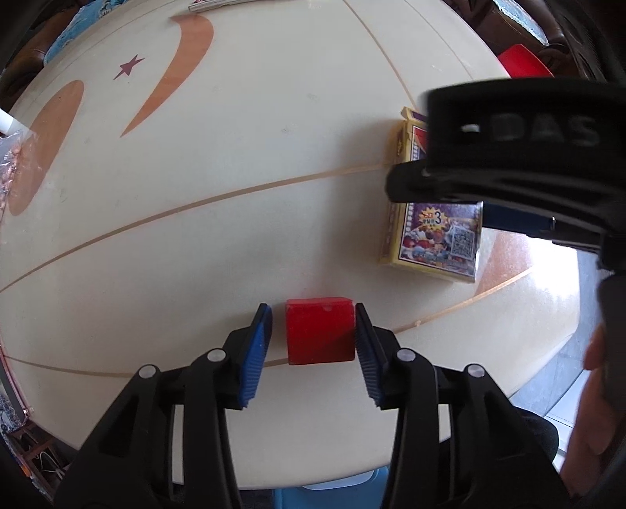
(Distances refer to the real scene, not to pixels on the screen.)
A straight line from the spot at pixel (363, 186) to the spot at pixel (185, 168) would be 5.1 inches long.
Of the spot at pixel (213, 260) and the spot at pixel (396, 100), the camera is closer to the spot at pixel (213, 260).
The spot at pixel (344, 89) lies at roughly 6.6 inches from the camera.
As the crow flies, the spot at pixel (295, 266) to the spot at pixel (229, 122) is 4.8 inches.
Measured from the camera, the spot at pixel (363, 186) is 6.4 inches away.
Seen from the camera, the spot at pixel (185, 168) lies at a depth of 6.0 inches.
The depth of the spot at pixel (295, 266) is 6.0 inches.
